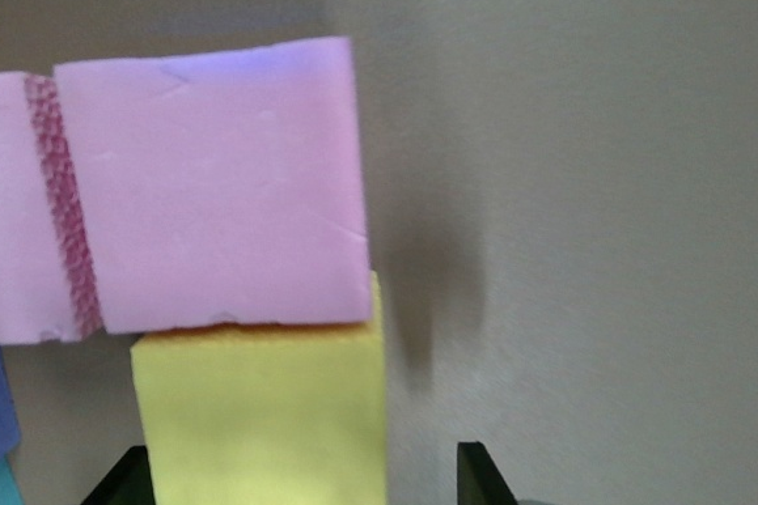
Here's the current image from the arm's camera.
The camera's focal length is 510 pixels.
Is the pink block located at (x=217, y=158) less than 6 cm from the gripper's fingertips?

No.

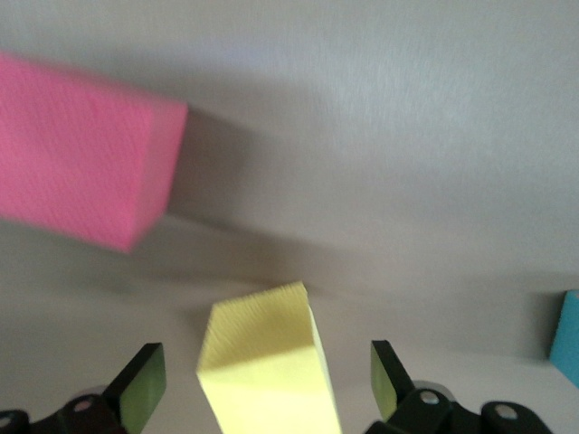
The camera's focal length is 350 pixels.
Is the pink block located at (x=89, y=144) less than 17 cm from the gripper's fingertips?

Yes.

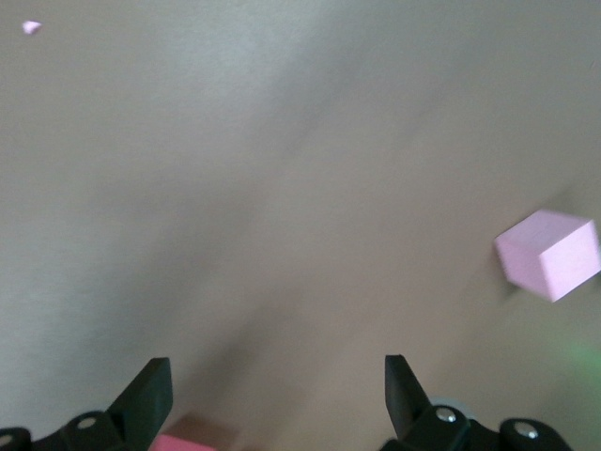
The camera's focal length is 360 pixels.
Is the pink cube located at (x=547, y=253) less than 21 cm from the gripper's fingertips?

No.

